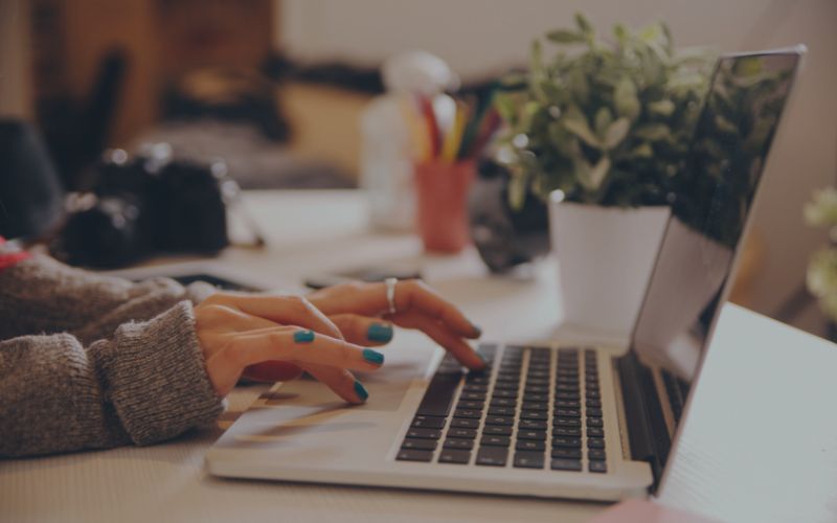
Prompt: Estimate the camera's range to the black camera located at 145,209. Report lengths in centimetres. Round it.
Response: Around 102 centimetres.

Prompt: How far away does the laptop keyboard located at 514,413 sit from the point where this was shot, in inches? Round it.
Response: Around 25 inches.

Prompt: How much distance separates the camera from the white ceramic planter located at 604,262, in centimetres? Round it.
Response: Around 82 centimetres.

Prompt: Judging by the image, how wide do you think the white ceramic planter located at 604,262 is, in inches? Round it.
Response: Around 3 inches.

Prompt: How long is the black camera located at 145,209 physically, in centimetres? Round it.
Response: Around 16 centimetres.

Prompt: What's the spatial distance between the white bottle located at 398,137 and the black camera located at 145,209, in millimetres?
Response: Around 275 millimetres.

